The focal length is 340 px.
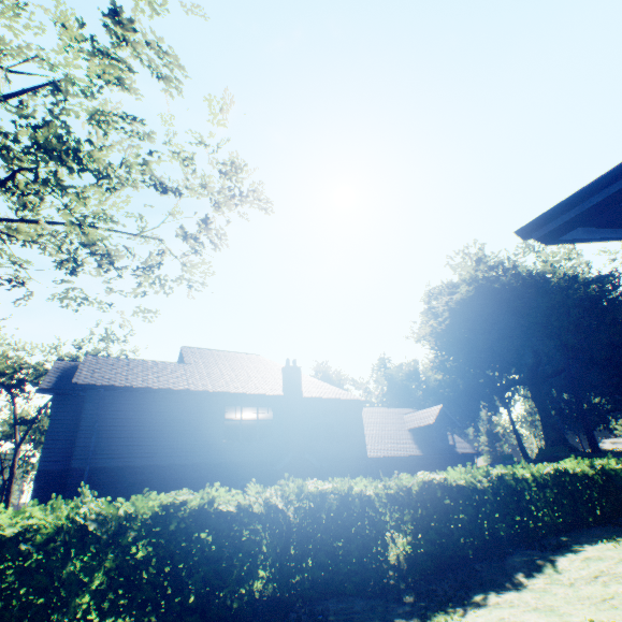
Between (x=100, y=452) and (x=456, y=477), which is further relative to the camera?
(x=100, y=452)

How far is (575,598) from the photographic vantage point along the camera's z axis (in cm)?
688

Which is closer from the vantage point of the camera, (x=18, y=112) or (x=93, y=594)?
(x=93, y=594)

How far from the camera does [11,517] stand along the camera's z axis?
6.05 m

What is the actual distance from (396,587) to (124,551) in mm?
6404

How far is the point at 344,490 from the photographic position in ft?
29.1

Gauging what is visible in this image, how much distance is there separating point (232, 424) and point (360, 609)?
799 inches

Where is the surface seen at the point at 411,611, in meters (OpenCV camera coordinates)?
(2.11, 6.30, 6.98)

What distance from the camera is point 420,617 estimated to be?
6612 millimetres

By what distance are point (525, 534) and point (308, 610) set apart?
8550 millimetres

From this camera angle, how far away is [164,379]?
17.8 metres

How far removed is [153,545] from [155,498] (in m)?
0.82

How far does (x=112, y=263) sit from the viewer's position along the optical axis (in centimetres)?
916

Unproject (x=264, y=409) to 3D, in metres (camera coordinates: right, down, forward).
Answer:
(-2.95, 6.44, 21.97)

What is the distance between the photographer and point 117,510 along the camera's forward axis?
6650 mm

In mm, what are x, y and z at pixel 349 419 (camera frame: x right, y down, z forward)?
(2460, 6950, 21529)

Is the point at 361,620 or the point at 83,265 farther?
the point at 83,265

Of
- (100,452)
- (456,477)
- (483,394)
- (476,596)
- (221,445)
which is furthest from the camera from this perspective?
(483,394)

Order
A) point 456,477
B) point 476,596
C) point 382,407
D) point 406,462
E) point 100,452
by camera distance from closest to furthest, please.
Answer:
point 476,596, point 456,477, point 100,452, point 406,462, point 382,407

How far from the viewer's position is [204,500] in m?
7.52

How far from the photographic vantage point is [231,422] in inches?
992

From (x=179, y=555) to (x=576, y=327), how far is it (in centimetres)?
4969

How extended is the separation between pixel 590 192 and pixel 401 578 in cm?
986
